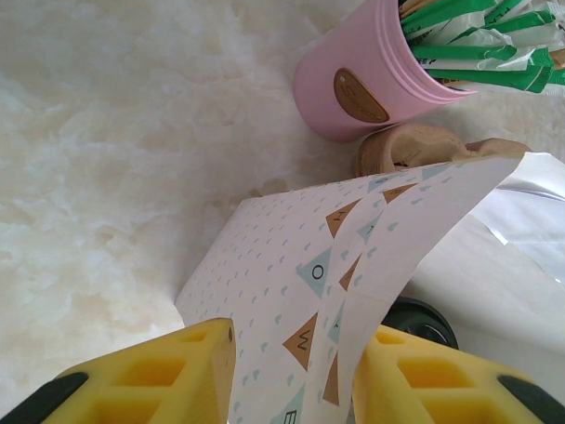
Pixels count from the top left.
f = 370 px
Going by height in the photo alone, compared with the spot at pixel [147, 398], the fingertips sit higher.
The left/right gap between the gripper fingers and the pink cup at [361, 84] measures 5cm right.
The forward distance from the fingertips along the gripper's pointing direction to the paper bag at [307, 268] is 4cm.
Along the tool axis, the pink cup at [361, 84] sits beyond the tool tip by 23cm.
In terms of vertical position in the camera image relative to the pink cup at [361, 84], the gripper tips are further down.
